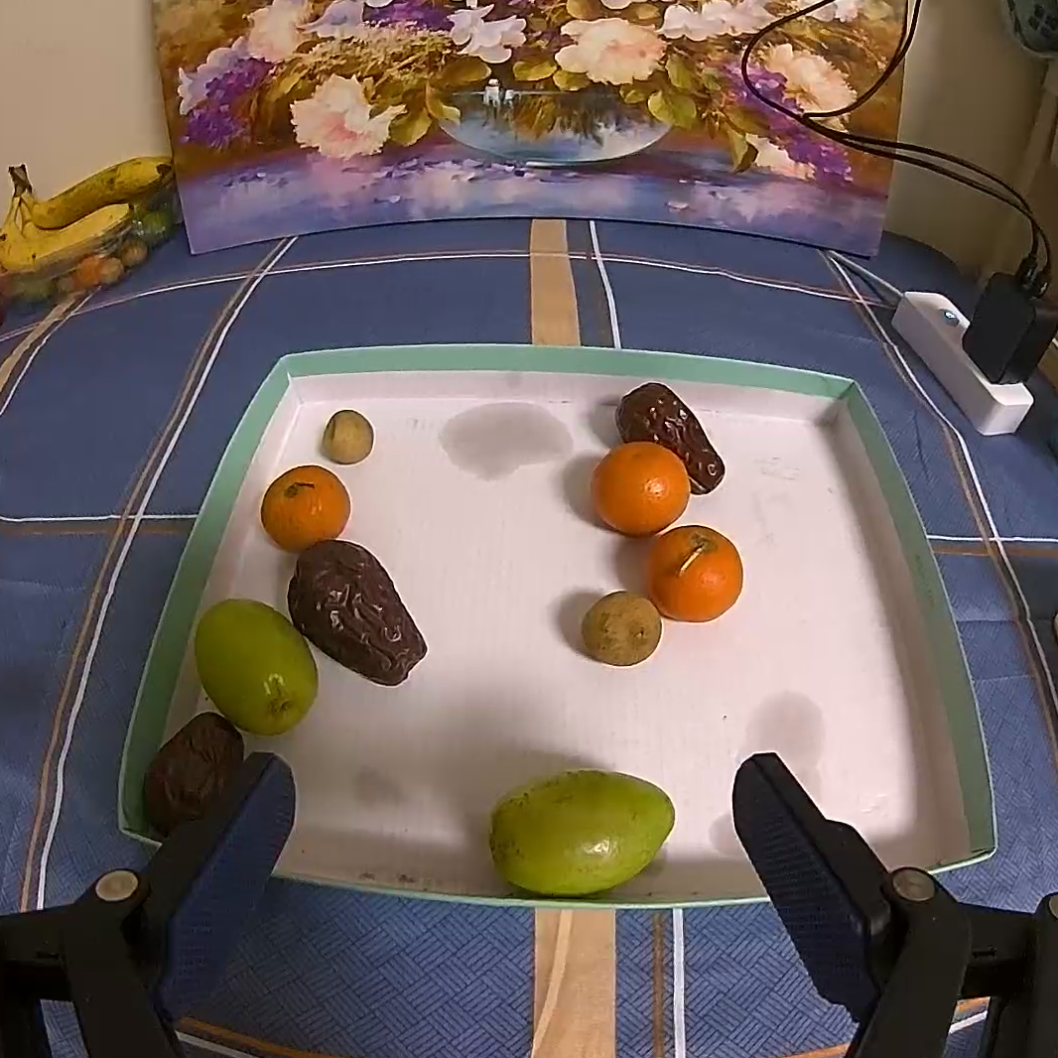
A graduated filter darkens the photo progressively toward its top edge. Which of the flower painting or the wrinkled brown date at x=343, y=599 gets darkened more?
the flower painting
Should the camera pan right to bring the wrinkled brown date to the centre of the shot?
no
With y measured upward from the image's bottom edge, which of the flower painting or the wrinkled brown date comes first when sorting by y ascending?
the wrinkled brown date
